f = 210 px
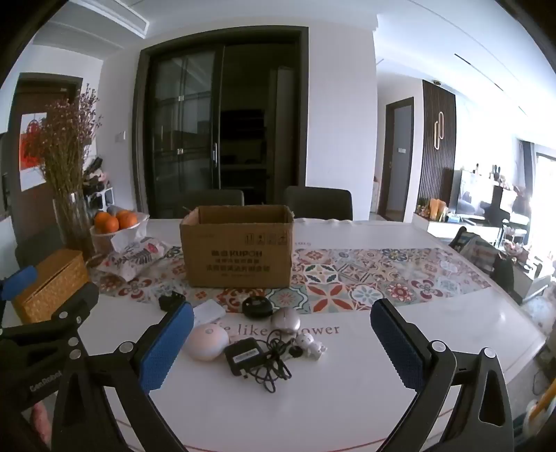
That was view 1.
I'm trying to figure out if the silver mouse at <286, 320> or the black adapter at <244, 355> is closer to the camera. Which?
The black adapter.
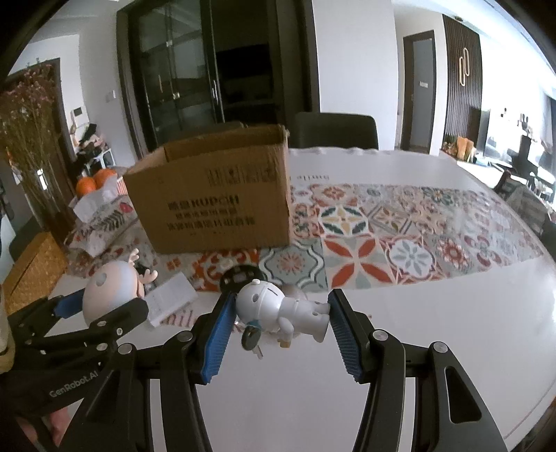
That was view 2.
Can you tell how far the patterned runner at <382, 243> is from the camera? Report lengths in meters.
0.308 meters.
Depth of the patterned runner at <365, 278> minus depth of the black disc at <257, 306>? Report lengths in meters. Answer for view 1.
0.131 meters.
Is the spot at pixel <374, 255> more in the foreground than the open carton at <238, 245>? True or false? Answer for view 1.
False.
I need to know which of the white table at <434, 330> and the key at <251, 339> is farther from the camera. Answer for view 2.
The white table.
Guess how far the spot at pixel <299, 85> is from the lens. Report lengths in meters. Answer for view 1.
1.498 meters.
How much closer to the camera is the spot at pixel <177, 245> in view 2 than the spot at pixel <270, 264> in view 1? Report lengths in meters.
0.126 meters.
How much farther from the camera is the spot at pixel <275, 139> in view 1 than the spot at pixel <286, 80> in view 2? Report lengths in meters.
0.427 meters.
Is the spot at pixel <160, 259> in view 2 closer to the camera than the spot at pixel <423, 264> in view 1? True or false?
True.
